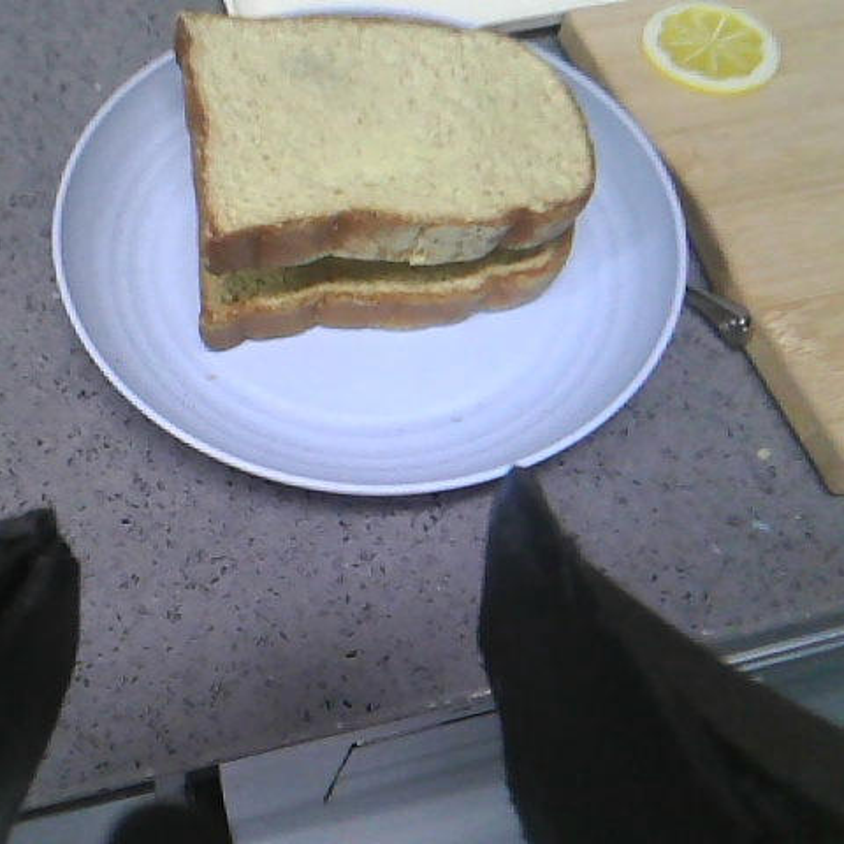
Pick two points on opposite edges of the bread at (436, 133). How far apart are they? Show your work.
True size ~ 13.9 cm
Edge pixels: (192, 142), (585, 128)
Apparent size = sqrt((585 - 192)**2 + (142 - 128)**2) = 393 px
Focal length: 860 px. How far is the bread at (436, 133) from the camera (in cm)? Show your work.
Distance from the camera = focal length * true size / apparent size = 860 * 13.9 / 393 = 30.4 cm
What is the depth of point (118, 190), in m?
0.337
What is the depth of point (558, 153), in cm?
29.7
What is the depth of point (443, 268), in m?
0.305
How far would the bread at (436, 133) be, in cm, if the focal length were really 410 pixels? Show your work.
Distance from the camera = focal length * true size / apparent size = 410 * 13.9 / 393 = 14.5 cm
